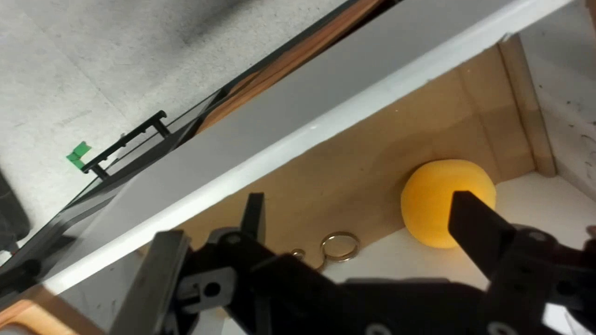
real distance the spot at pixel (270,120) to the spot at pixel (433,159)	133 millimetres
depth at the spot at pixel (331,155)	277 millimetres
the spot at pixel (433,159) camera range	272 millimetres
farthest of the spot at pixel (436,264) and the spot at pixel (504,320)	the spot at pixel (436,264)
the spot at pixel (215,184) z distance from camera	234 millimetres
